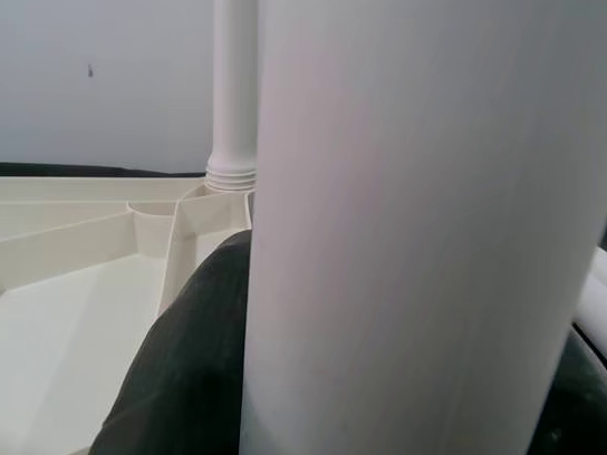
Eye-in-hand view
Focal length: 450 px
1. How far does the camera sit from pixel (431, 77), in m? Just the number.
0.047
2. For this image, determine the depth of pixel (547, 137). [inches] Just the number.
1.9
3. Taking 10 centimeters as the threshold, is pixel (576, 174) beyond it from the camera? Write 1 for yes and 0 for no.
0
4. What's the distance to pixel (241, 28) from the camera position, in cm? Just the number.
36.5
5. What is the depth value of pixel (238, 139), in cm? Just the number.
38.9
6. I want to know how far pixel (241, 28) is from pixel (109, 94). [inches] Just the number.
7.1
